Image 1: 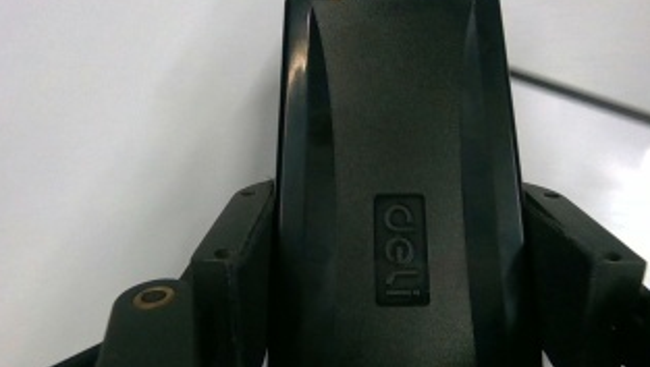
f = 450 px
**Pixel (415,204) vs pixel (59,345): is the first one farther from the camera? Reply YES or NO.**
NO

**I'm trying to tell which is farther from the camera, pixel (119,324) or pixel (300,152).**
pixel (300,152)

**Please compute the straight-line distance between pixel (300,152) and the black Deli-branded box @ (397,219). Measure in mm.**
22

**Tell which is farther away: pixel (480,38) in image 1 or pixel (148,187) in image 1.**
pixel (148,187) in image 1

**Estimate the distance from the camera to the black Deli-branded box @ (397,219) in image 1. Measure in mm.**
80

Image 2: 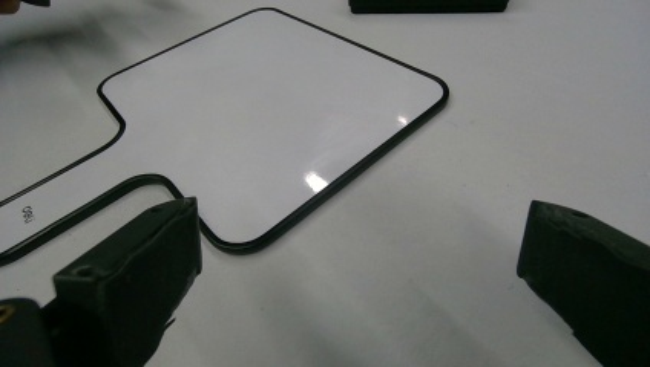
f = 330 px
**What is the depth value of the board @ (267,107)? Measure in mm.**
208

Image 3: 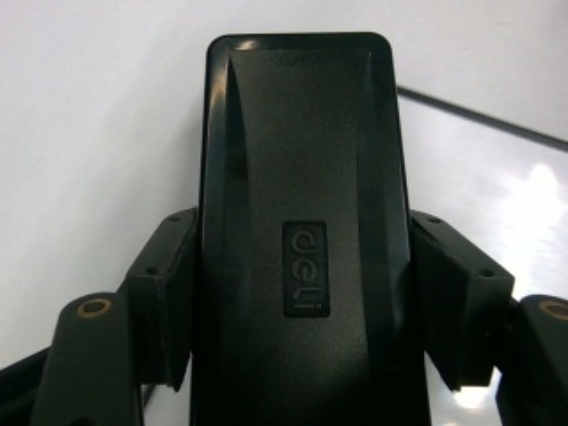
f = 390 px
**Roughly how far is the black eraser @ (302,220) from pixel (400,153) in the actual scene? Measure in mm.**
27

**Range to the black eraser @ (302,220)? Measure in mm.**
82

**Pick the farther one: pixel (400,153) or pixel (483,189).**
pixel (483,189)

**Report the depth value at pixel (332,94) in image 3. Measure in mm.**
90

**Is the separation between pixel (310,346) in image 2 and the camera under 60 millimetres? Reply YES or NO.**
NO

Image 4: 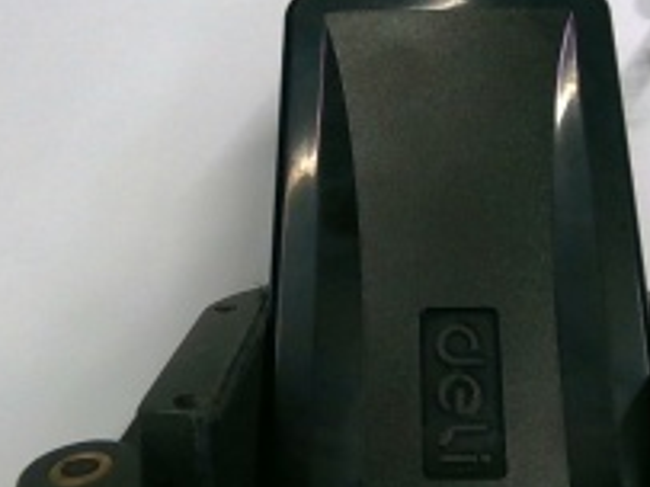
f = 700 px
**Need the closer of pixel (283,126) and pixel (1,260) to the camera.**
pixel (283,126)

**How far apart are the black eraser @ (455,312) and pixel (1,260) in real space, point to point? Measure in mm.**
106

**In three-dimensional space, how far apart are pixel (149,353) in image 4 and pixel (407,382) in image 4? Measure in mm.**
71

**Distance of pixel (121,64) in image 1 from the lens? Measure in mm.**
158

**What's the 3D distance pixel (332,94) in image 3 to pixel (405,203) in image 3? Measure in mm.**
30

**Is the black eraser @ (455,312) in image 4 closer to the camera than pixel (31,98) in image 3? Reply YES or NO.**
YES

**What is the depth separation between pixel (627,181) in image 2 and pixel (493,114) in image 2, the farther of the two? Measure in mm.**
37

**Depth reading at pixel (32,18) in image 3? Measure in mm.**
163

